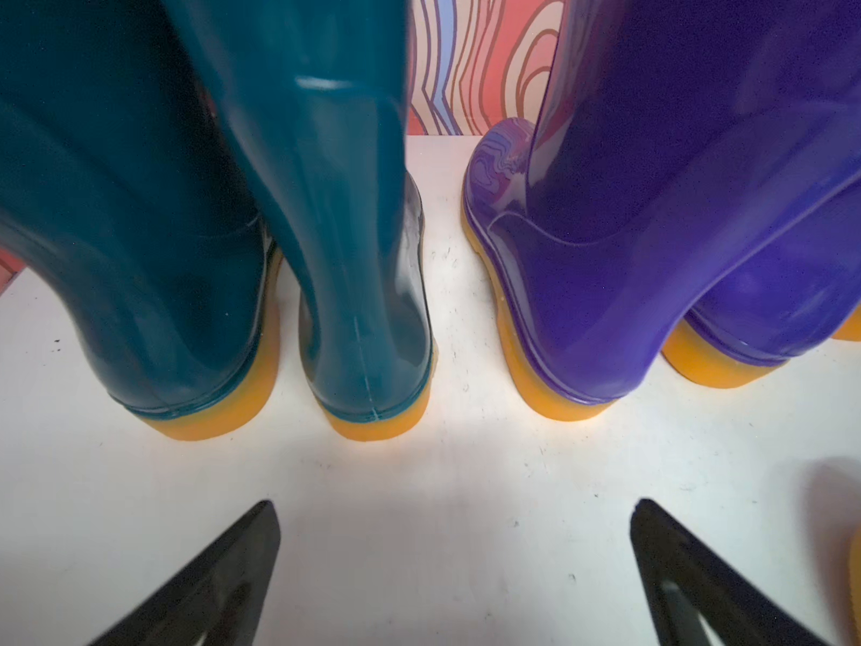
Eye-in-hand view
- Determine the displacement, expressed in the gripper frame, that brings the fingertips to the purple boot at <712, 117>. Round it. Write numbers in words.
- Right six centimetres, up nine centimetres, forward three centimetres
